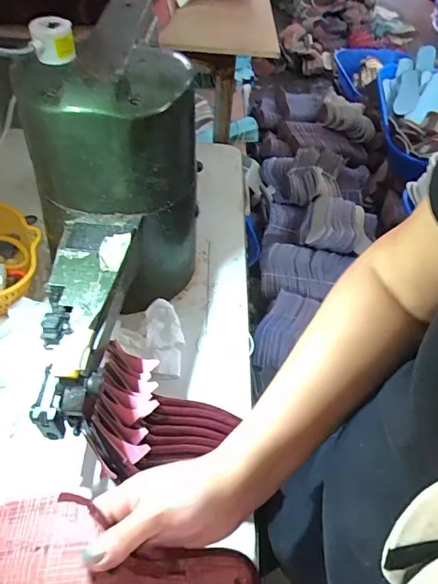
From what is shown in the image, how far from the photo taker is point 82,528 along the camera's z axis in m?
0.32

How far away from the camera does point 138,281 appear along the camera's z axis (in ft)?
2.19

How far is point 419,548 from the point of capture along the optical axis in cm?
16.8

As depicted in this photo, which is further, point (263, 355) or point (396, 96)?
point (396, 96)

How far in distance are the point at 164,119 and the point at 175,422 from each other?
0.33 metres

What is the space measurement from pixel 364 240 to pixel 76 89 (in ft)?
4.02

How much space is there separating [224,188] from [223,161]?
0.06m

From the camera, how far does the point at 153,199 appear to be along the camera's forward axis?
0.53m

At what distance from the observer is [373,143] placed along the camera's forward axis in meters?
2.02

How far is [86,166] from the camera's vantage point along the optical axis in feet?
1.56

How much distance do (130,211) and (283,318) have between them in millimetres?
801

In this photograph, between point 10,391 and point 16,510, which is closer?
point 16,510

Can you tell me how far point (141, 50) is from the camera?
20.41 inches

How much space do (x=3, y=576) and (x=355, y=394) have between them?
0.971ft

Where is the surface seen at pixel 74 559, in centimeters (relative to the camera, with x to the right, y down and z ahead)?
(-10.1, 18.8, 30.5)

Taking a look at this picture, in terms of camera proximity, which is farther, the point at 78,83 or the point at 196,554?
the point at 78,83

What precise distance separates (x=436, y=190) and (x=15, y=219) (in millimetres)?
610

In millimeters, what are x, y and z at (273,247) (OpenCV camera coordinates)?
(188, -154, 1498)

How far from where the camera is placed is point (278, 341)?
1.22m

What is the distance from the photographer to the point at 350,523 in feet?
0.93

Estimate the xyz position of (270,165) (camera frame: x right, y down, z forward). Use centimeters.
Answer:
(20.1, -49.5, 169.5)

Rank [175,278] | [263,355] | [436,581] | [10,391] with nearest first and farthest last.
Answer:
[436,581], [10,391], [175,278], [263,355]

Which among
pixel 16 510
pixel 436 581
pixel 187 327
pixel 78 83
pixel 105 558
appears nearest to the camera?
pixel 436 581
